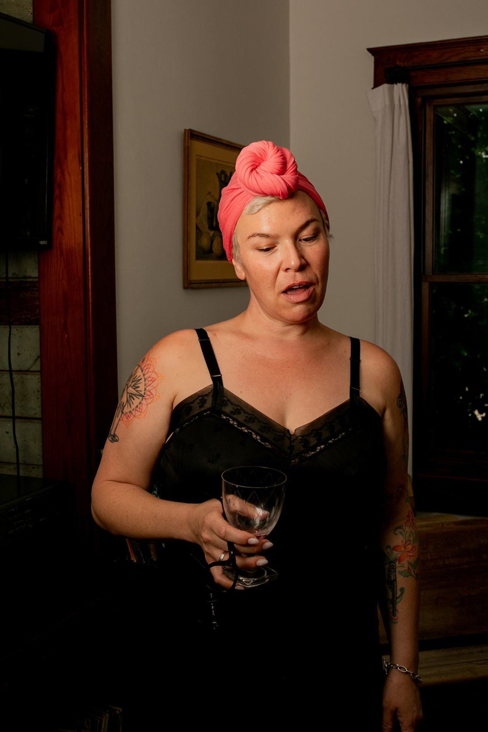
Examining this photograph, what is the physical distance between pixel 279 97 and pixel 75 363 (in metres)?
2.14

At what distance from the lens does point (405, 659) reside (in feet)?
4.88

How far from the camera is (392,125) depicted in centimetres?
343

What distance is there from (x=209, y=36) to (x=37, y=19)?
3.27 feet

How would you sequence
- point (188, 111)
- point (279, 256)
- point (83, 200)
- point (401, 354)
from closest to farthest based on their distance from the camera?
point (279, 256) < point (83, 200) < point (188, 111) < point (401, 354)

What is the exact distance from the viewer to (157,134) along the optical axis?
246 centimetres

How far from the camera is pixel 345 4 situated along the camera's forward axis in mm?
3594

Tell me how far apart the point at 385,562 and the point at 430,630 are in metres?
1.09

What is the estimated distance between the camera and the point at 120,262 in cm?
226

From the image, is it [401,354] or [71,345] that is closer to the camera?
[71,345]

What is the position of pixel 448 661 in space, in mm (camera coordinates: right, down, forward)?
(686, 992, 2383)

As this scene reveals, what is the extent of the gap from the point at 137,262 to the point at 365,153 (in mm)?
1766

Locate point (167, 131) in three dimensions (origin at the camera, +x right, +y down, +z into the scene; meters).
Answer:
(-0.27, -0.83, 2.52)

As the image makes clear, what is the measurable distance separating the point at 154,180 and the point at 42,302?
2.13 feet

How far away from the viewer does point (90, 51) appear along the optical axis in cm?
200

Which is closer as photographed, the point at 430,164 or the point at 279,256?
the point at 279,256

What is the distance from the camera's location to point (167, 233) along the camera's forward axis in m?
2.55

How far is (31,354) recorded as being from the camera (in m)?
2.15

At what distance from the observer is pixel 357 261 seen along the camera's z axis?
147 inches

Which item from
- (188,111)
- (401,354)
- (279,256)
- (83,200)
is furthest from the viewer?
(401,354)

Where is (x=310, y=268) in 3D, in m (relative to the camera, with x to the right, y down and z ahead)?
(0.13, -0.19, 1.38)

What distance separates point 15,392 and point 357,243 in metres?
2.13

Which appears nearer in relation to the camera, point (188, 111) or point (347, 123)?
point (188, 111)
